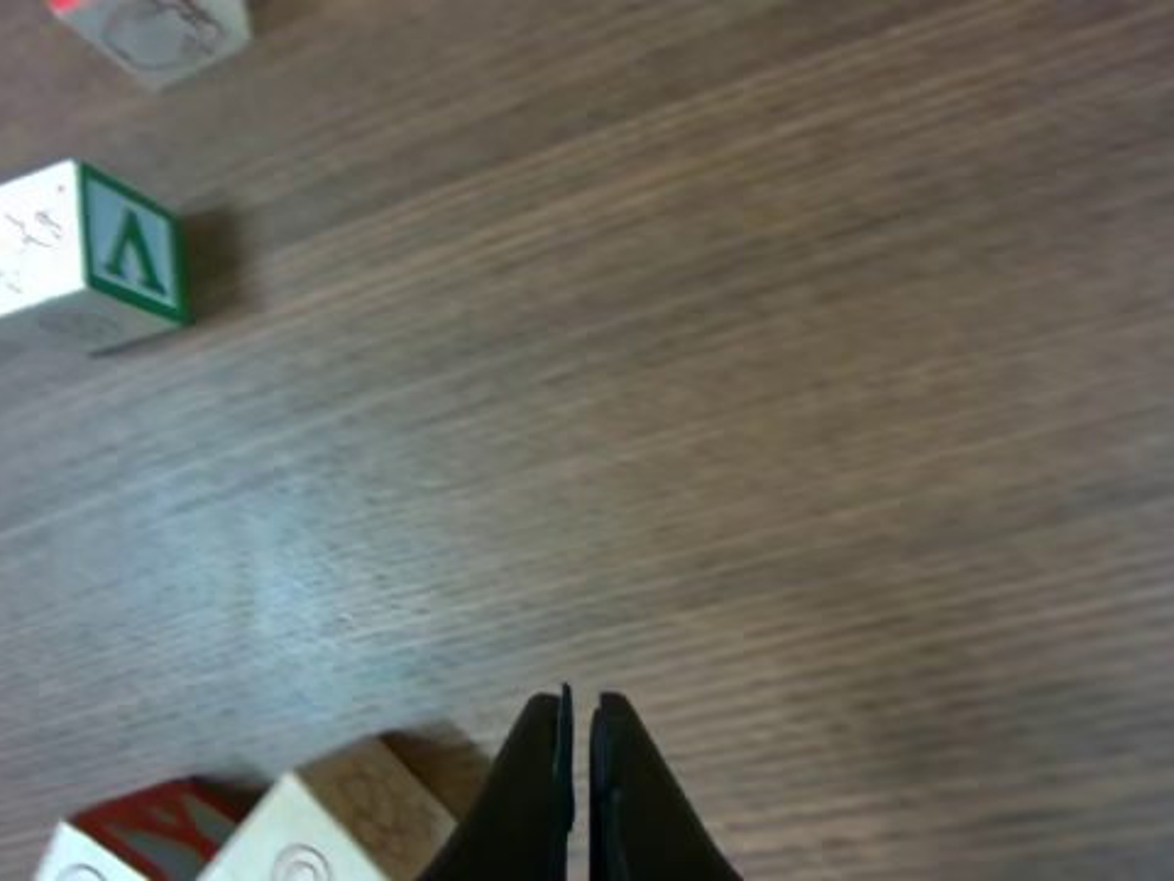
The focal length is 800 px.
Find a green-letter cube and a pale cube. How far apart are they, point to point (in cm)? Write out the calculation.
Green-letter cube: at (74, 245), depth ≈ 16.1 cm
Pale cube: at (333, 821), depth ≈ 13.1 cm
Offset in the image plane ≈ 12.0 cm
Depth offset = 16.1 - 13.1 = 3.0 cm
Straight-line distance = sqrt(offset in the image plane^2 + depth offset^2) = sqrt(12.0^2 + 3.0^2) = 12.4 cm
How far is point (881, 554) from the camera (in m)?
0.14
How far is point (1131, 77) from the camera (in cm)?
14.5
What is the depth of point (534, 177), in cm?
17.2
